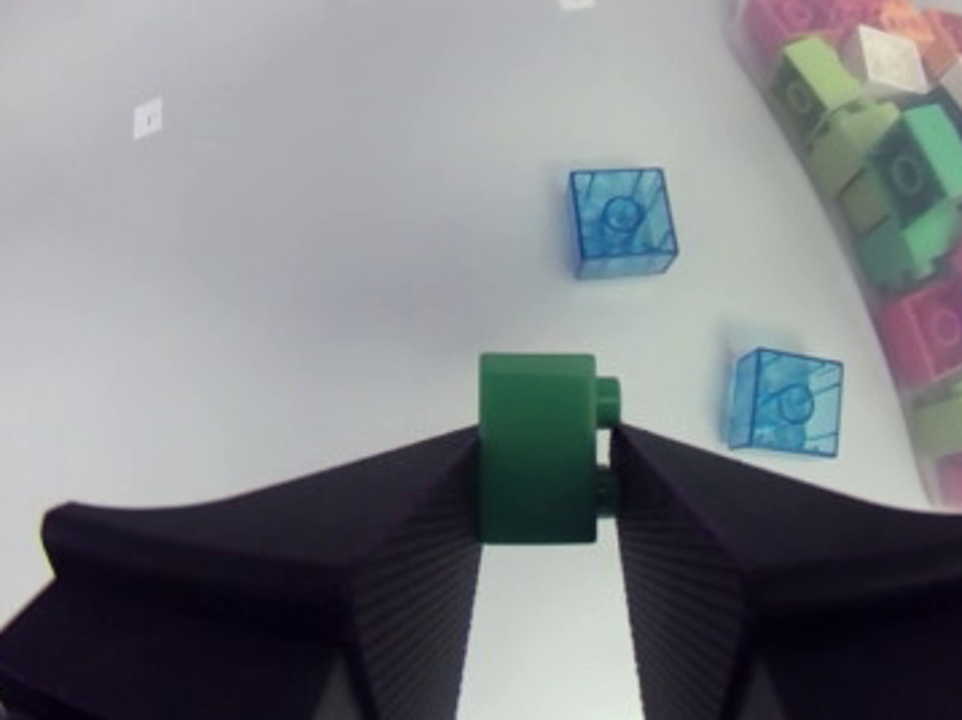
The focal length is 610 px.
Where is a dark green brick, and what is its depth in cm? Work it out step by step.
Position in the image: (533, 450)
Edges: (548, 353), (548, 544)
Size in the image = 544 − 353 = 191 px
Actual size ≈ 3.3 cm
Depth = focal length × actual size ÷ size in the image = 610 × 3.3 ÷ 191 = 10.5 cm
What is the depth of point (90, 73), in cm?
22.6
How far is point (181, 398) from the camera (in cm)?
18.3
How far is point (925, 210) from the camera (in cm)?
16.1
